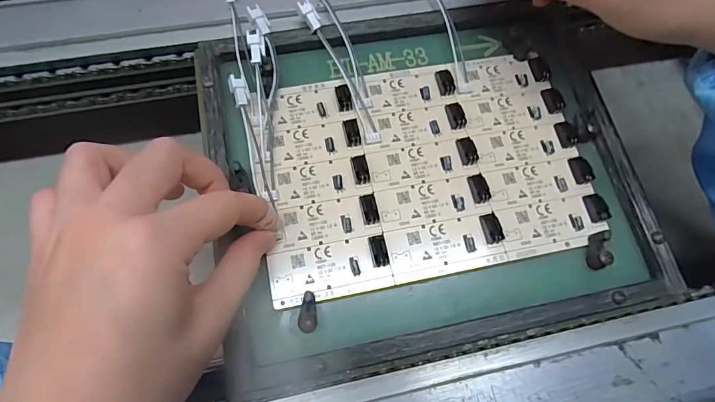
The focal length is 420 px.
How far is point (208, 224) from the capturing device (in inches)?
6.59

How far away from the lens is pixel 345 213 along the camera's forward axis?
0.237 m

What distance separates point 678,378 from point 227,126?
0.273 m

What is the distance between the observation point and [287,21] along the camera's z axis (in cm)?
26.5

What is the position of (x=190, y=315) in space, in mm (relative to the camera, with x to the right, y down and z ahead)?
(-64, 44, 161)

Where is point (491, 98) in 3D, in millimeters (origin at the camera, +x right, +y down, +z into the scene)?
(86, -66, 267)

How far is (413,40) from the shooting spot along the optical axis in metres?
0.277

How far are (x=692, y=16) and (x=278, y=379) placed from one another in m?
0.246

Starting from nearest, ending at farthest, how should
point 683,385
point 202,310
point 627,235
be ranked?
point 202,310 → point 683,385 → point 627,235

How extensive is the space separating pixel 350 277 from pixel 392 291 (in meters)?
0.024

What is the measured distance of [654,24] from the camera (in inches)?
7.52

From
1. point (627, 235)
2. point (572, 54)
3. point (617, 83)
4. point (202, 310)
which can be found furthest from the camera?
point (617, 83)

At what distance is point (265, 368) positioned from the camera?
0.201m

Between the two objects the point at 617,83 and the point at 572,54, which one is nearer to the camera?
the point at 572,54

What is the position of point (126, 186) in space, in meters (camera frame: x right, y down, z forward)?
(-0.090, -0.006, 0.162)

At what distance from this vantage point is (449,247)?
23.5 cm

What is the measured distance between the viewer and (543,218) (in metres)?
0.245

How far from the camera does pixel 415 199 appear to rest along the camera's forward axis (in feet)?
0.796

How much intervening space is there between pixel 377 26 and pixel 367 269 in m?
0.154

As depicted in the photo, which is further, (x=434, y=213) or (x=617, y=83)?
(x=617, y=83)

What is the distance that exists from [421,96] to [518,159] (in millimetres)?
71

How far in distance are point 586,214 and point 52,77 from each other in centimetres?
33.6

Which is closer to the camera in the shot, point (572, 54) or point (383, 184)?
point (383, 184)
